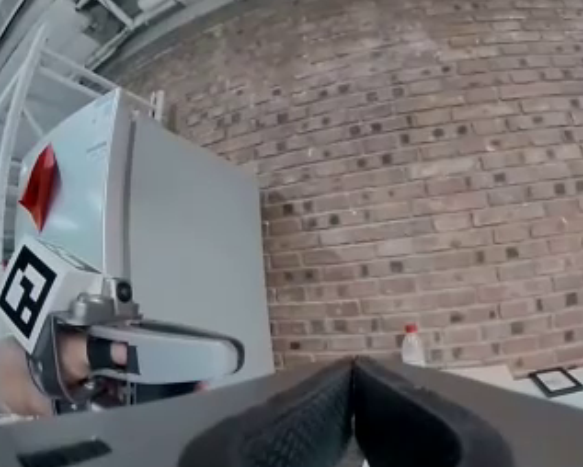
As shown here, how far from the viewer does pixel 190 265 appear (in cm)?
62.4

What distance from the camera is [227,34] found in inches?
47.78

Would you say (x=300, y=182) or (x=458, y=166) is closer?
(x=458, y=166)

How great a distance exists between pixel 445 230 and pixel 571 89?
712 millimetres

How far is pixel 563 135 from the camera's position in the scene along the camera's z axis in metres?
0.607

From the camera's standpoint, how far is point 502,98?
70.0cm

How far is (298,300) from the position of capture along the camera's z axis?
3.142 feet

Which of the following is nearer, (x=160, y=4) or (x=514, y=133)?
(x=514, y=133)

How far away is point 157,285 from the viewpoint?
20.84 inches

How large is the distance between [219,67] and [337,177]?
0.817 metres

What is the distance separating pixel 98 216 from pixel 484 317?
38.70 inches

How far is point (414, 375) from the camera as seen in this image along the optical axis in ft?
0.287

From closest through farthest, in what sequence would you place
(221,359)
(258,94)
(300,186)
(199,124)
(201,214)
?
(221,359), (201,214), (300,186), (258,94), (199,124)

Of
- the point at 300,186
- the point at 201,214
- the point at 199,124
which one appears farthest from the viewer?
the point at 199,124

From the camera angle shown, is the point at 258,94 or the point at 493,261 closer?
the point at 493,261

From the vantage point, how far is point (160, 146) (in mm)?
569

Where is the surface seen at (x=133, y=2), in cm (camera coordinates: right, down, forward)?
(-96.7, -127.0, 125.3)

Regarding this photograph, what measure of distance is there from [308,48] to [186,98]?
628 millimetres

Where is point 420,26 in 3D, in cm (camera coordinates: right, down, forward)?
(45.5, -79.9, 83.1)

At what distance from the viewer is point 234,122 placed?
3.702ft

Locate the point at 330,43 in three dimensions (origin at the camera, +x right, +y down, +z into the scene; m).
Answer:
(0.126, -0.763, 0.978)

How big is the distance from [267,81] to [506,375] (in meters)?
1.343

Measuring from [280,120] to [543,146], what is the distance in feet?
3.106
